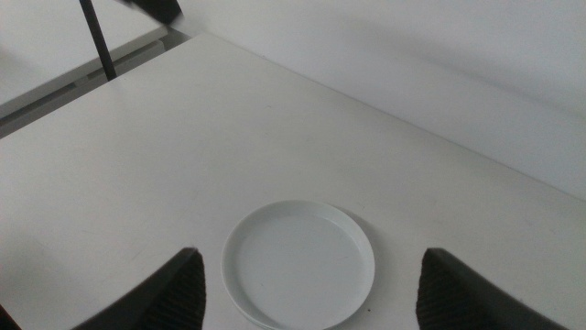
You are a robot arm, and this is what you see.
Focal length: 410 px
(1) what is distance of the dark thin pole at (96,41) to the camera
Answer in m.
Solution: 0.762 metres from the camera.
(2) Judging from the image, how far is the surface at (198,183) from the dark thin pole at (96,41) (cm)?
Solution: I'd say 37.2 centimetres.
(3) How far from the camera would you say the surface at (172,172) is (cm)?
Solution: 61.8 centimetres.
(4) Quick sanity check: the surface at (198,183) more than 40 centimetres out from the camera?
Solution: Yes.
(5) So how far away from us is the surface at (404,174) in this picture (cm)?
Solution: Maybe 61.3 centimetres.
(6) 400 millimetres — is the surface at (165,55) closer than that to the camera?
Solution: No.
